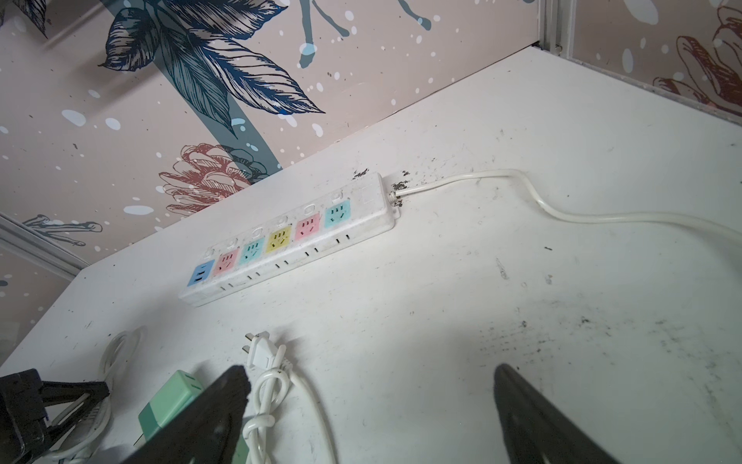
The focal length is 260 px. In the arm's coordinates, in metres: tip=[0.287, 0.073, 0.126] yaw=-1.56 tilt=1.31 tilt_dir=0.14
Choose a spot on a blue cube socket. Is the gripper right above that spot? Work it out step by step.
Blue cube socket: pixel (202, 271)
Spot straight below the gripper: (441, 439)
Gap right in the picture: about -0.285 m
Gap up in the picture: about 0.190 m
Picture right, in the arm's axes = (cos(yaw), sin(yaw)) = (cos(-1.56), sin(-1.56)) = (0.011, -1.000)
Picture up, in the arm's axes = (-sin(yaw), cos(yaw)) = (1.000, 0.011)
Move = gap right * picture right + gap up * picture up = -0.285 * (0.011, -1.000) + 0.190 * (1.000, 0.011) = (0.187, 0.287) m
Goal = tip + move = (0.287, 0.073) + (0.187, 0.287) = (0.474, 0.360) m
Distance to move = sqrt(0.187^2 + 0.287^2) = 0.343 m
Lined up (within 0.02 m)? 0.343 >= 0.02, so no
